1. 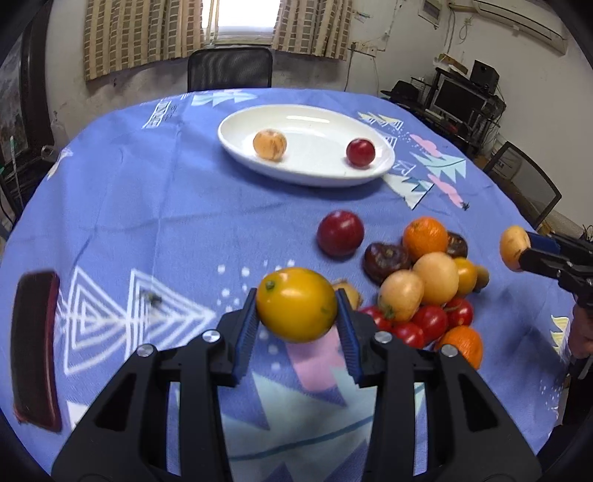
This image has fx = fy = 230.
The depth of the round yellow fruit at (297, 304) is 9.3 cm.
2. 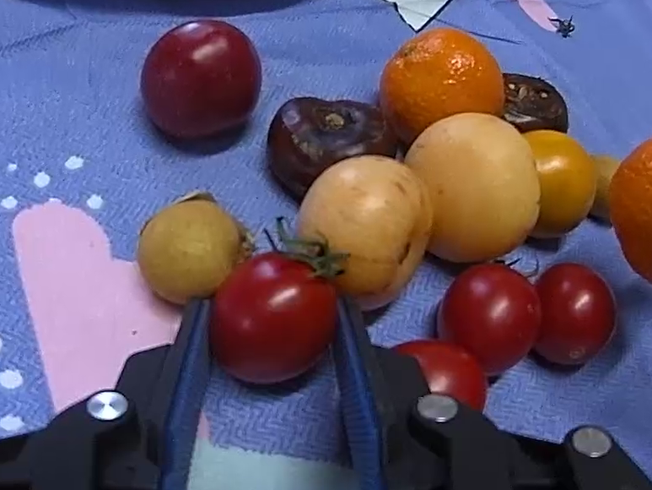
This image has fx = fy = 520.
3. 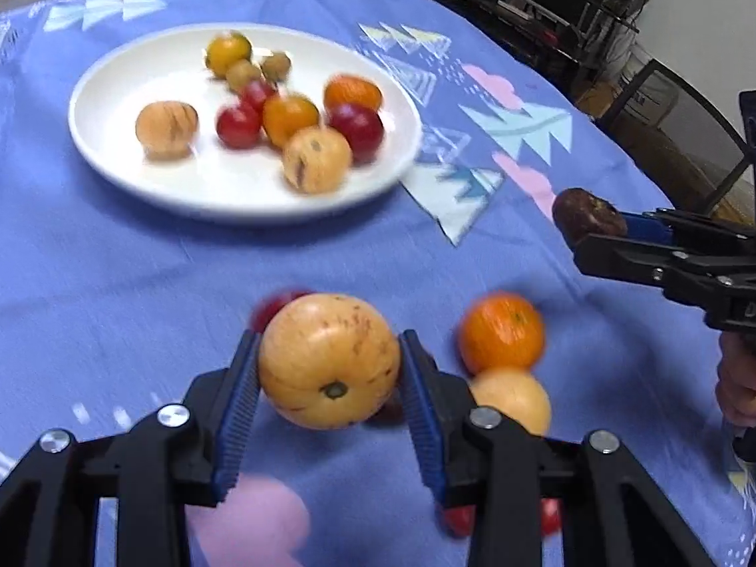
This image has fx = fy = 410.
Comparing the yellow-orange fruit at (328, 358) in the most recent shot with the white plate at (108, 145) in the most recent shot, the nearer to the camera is the yellow-orange fruit.
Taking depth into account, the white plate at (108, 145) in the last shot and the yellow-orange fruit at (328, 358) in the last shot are 22.1 cm apart.
